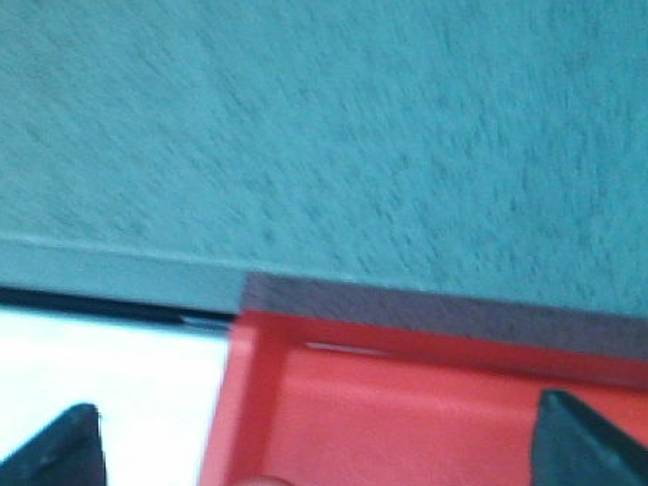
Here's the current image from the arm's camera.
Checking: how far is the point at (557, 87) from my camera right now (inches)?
About 12.9 in
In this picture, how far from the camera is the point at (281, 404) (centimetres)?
About 35.6 cm
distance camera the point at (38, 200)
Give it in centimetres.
About 31.8 cm
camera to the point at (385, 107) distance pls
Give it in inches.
About 13.0 in
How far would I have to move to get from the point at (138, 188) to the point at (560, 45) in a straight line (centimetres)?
About 20.7 cm
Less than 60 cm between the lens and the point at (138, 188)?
Yes
